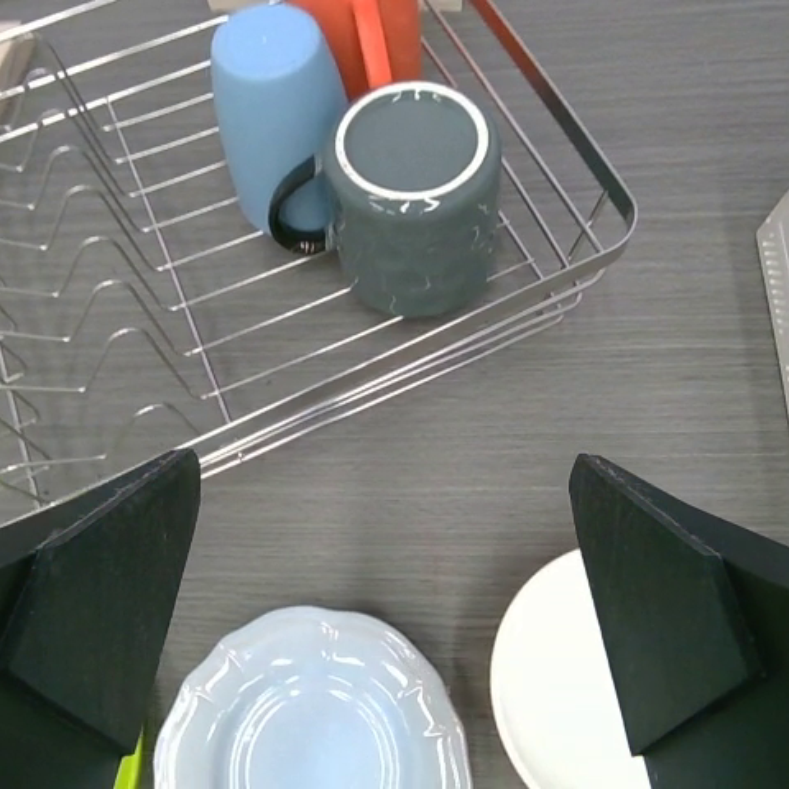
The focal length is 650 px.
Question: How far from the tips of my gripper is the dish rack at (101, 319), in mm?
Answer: 327 millimeters

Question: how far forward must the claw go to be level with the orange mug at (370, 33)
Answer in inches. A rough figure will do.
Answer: 11 inches

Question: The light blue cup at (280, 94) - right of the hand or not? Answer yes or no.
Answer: no

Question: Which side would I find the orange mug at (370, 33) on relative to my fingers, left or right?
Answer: left

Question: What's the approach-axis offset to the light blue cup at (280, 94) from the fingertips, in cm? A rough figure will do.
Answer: 21 centimeters

